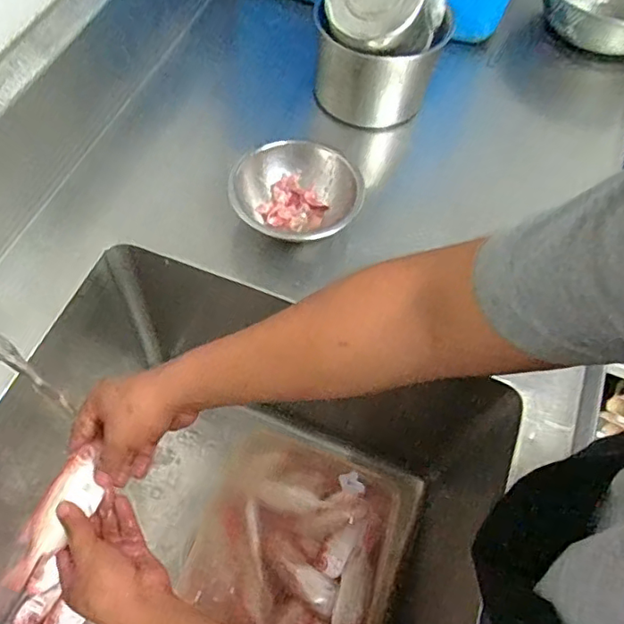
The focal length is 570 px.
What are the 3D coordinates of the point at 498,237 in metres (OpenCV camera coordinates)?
(0.111, -0.043, 0.356)

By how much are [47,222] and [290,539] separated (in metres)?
0.53

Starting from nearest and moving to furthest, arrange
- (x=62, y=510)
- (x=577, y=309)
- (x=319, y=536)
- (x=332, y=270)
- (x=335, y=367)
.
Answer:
1. (x=577, y=309)
2. (x=335, y=367)
3. (x=62, y=510)
4. (x=332, y=270)
5. (x=319, y=536)

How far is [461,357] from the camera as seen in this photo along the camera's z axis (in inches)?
15.50

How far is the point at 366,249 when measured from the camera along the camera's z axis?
2.368ft

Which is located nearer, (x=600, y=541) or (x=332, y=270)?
(x=600, y=541)

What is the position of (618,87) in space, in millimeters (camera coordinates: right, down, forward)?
(448, -329, 905)

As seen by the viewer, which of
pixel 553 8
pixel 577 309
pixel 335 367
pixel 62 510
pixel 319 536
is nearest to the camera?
pixel 577 309

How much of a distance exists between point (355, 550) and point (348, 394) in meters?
0.42

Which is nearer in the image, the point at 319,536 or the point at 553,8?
the point at 319,536

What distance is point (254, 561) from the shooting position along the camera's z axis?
742mm

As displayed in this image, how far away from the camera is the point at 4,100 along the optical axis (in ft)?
1.93

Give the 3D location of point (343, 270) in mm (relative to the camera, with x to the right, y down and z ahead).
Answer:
(36, -48, 705)

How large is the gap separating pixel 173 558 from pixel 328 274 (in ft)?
1.58

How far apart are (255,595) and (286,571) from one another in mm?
50

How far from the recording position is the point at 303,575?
739 millimetres

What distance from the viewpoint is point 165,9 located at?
799 millimetres

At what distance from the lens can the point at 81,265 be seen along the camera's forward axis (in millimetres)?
685

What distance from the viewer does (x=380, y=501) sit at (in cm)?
80.8

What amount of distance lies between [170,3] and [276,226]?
0.37 meters

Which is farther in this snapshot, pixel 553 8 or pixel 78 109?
pixel 553 8

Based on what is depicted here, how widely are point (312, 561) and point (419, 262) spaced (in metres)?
0.53

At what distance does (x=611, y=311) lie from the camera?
293 millimetres
